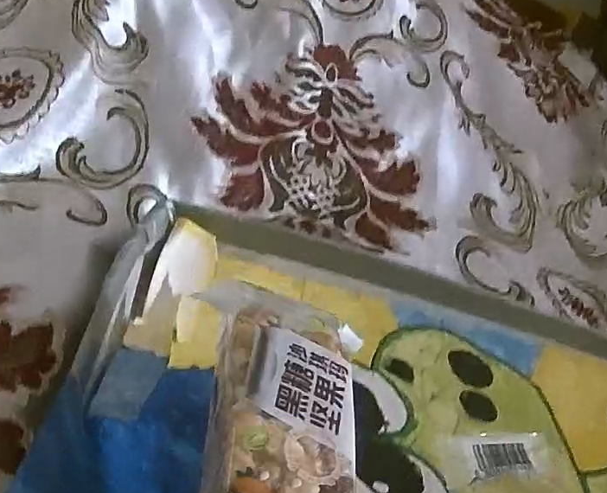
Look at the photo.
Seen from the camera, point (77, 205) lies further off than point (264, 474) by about 14.2 centimetres.
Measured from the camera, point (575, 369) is 32.4 centimetres away.
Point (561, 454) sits 27.2 centimetres from the camera.
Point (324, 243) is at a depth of 30.6 centimetres.
